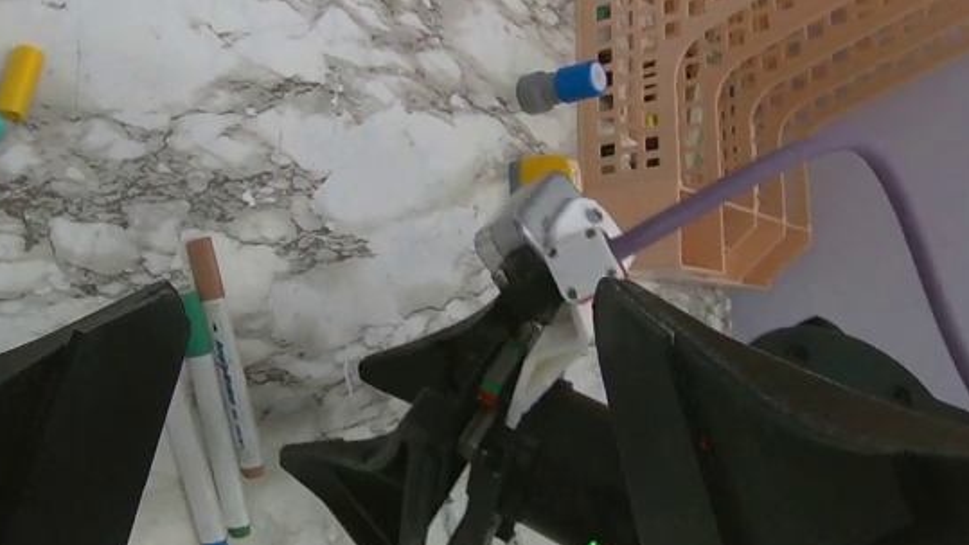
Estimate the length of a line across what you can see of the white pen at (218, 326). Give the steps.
Physical size ≈ 12.0 cm
Edges: (197, 240), (256, 475)
Size in the image = √((256 − 197)² + (475 − 240)²) = 242 px
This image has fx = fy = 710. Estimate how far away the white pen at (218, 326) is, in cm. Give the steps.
Depth = focal length × physical size ÷ size in the image = 710 × 12.0 ÷ 242 = 35.2 cm
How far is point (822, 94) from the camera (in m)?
0.706
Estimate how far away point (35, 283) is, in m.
0.295
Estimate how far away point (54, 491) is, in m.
0.096
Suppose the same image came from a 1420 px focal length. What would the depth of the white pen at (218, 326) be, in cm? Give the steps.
Depth = focal length × physical size ÷ size in the image = 1420 × 12.0 ÷ 242 = 70.4 cm
